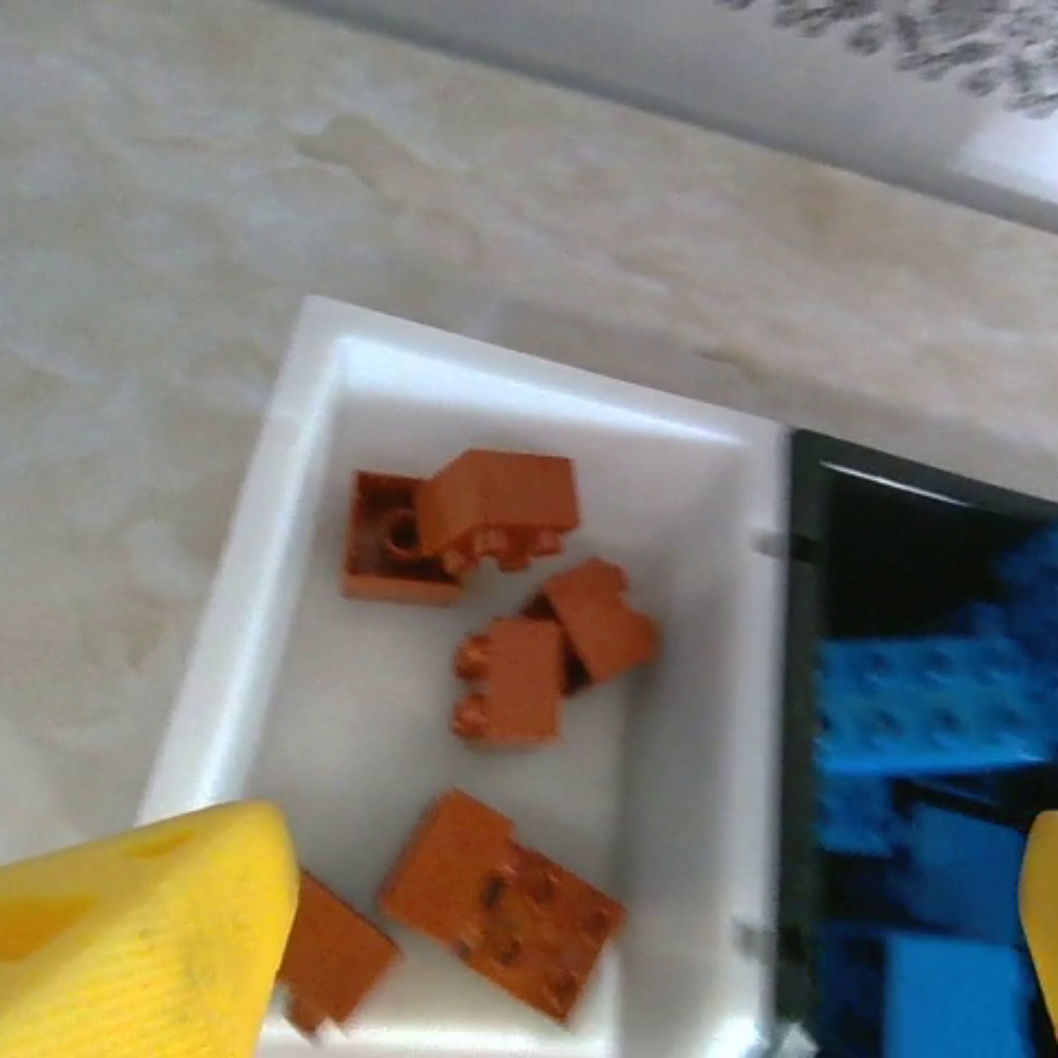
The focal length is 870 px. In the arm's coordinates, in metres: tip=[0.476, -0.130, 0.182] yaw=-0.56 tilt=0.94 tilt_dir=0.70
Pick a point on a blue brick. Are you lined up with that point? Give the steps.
Blue brick: at (942, 704)
Going straight down, the gripper lands at: (443, 890)
Gap right in the picture ≈ 0.113 m
Gap up in the picture ≈ 0.045 m
Picture right, in the arm's axes = (cos(yaw), sin(yaw)) = (cos(-0.56), sin(-0.56)) = (0.847, -0.531)
Picture up, in the arm's axes = (-sin(yaw), cos(yaw)) = (0.531, 0.847)
Move = gap right · picture right + gap up · picture up = 0.113 · (0.847, -0.531) + 0.045 · (0.531, 0.847) = (0.120, -0.022) m
New position = tip + move = (0.476, -0.130) + (0.120, -0.022) = (0.596, -0.152) m
Length of the move = √(0.120² + (-0.022)²) = 0.122 m
Lined up (within 0.02 m)? 0.122 ≥ 0.02, so no
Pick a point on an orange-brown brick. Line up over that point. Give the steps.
Orange-brown brick: at (340, 953)
Going straight down, the gripper lands at: (443, 890)
Gap right in the picture ≈ -0.022 m
Gap up in the picture ≈ -0.014 m
Picture right, in the arm's axes = (cos(yaw), sin(yaw)) = (cos(-0.56), sin(-0.56)) = (0.847, -0.531)
Picture up, in the arm's axes = (-sin(yaw), cos(yaw)) = (0.531, 0.847)
Move = gap right · picture right + gap up · picture up = -0.022 · (0.847, -0.531) + (-0.014) · (0.531, 0.847) = (-0.026, 0.000) m
New position = tip + move = (0.476, -0.130) + (-0.026, 0.000) = (0.450, -0.130) m
Length of the move = √((-0.026)² + 0.000²) = 0.026 m
Lined up before moving (within 0.02 m)? 0.026 ≥ 0.02, so no
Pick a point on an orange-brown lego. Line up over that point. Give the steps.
Orange-brown lego: at (497, 505)
Going straight down, the gripper lands at: (443, 890)
Gap right in the picture ≈ -0.001 m
Gap up in the picture ≈ 0.087 m
Picture right, in the arm's axes = (cos(yaw), sin(yaw)) = (cos(-0.56), sin(-0.56)) = (0.847, -0.531)
Picture up, in the arm's axes = (-sin(yaw), cos(yaw)) = (0.531, 0.847)
Move = gap right · picture right + gap up · picture up = -0.001 · (0.847, -0.531) + 0.087 · (0.531, 0.847) = (0.045, 0.074) m
New position = tip + move = (0.476, -0.130) + (0.045, 0.074) = (0.521, -0.056) m
Length of the move = √(0.045² + 0.074²) = 0.087 m
Lined up before moving (within 0.02 m)? 0.087 ≥ 0.02, so no
